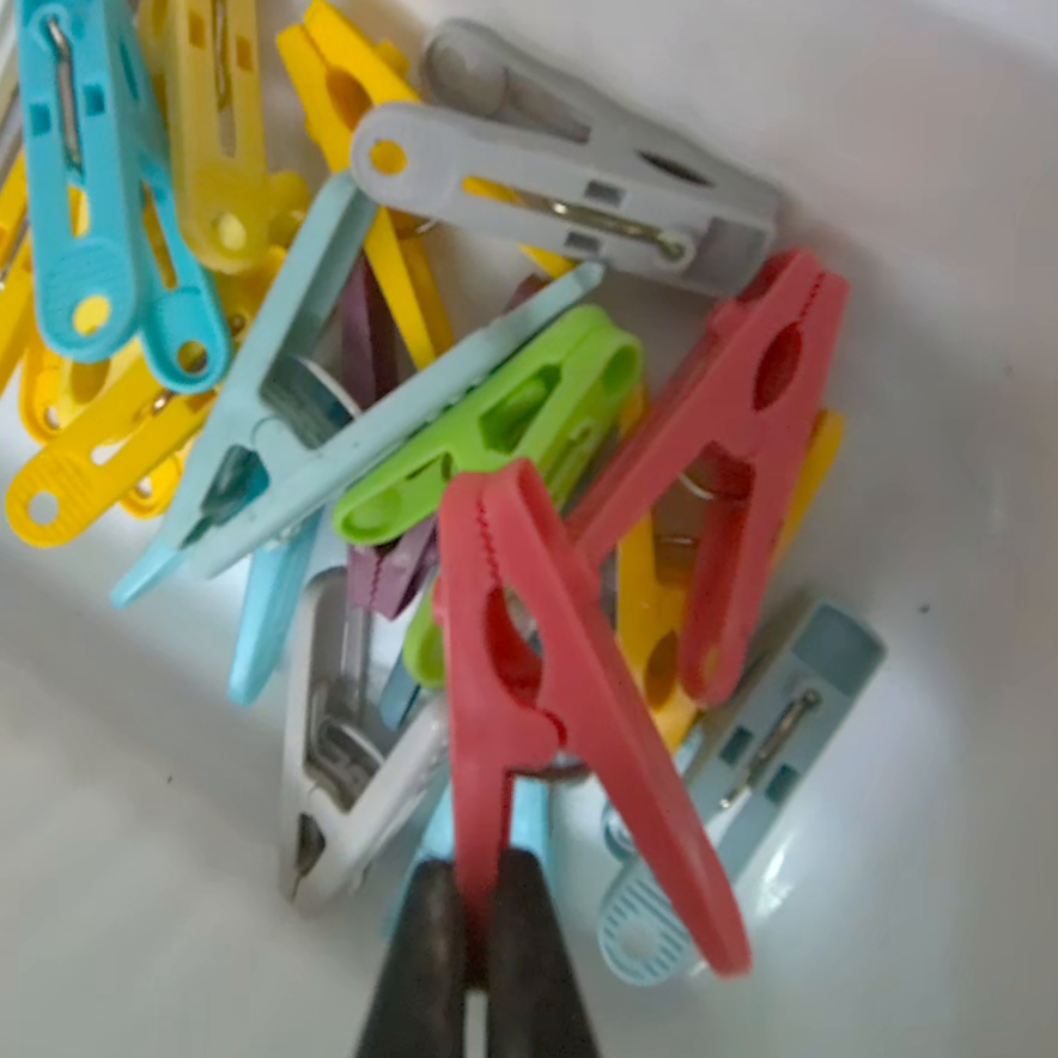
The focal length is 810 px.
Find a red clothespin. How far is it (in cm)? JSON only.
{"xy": [730, 420], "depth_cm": 10.4}
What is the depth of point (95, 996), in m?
0.12
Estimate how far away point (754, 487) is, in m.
0.10
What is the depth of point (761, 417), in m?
0.10
